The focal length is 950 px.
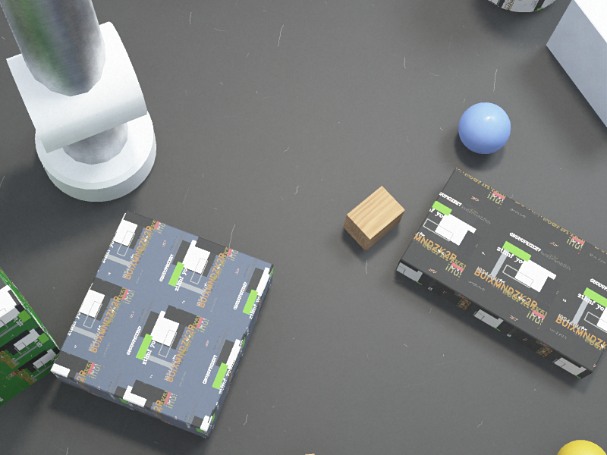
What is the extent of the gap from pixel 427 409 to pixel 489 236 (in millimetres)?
145

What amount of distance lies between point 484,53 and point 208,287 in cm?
33.3

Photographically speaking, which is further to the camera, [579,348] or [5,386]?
[579,348]

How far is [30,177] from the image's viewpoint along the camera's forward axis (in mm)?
778

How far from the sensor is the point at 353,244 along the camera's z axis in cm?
77.5

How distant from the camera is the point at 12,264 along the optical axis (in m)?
0.752

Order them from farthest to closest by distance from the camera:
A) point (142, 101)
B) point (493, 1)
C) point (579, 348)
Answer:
1. point (493, 1)
2. point (579, 348)
3. point (142, 101)

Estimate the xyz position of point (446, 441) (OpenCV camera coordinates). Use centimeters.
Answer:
(10.9, 16.3, 72.5)

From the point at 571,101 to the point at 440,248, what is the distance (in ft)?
0.647

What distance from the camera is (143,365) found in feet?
2.250

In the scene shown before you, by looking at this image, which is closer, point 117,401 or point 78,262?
point 117,401

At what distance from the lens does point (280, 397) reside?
729mm

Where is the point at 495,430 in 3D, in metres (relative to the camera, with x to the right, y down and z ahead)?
(0.147, 0.156, 0.730)

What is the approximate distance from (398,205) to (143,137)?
21.0 cm

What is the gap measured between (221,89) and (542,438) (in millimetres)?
388

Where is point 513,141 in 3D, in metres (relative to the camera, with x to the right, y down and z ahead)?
(0.180, -0.074, 0.815)

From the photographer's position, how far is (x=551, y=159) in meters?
0.811

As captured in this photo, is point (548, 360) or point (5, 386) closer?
point (5, 386)

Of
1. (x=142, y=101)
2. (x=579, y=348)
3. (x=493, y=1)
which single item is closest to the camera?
(x=142, y=101)

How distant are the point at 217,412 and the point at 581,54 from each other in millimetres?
425

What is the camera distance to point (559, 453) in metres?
0.704

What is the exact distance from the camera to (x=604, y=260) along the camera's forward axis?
29.64 inches

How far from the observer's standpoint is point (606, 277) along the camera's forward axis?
29.46 inches
